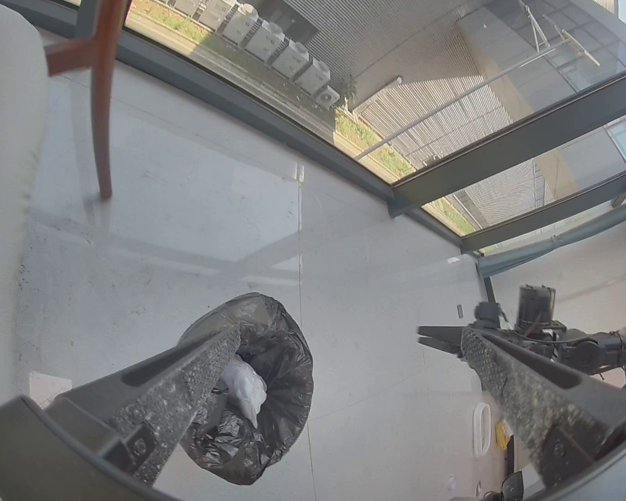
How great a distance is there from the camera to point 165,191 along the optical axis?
1.722 feet

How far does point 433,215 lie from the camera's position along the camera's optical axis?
5.418ft

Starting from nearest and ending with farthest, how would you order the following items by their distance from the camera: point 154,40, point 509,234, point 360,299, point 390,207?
point 154,40 < point 360,299 < point 390,207 < point 509,234

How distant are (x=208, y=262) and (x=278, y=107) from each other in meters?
0.57

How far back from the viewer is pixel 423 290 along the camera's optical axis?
1322mm

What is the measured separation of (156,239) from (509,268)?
3230mm

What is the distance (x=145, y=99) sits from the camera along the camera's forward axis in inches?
19.76

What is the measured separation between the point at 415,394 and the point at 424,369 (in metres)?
0.16

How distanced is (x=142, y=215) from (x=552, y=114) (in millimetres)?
1538

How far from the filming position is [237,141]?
0.69 m

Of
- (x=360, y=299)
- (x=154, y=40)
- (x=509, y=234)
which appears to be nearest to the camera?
(x=154, y=40)

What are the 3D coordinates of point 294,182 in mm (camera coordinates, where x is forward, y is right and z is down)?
(828, -70, -240)

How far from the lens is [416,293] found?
4.077 feet

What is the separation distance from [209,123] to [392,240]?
999 mm

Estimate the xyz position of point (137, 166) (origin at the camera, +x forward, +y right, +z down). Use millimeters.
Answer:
(482, -429, -185)

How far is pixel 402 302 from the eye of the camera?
1119 mm

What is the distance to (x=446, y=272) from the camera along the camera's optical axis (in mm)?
1697

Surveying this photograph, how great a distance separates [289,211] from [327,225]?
178 mm

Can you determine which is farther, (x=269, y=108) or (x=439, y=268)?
(x=439, y=268)

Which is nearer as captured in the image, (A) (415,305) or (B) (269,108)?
(B) (269,108)

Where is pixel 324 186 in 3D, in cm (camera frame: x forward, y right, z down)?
(93.6, 4.4, -25.8)

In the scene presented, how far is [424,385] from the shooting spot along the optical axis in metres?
1.08

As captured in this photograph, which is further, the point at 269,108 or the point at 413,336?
the point at 413,336
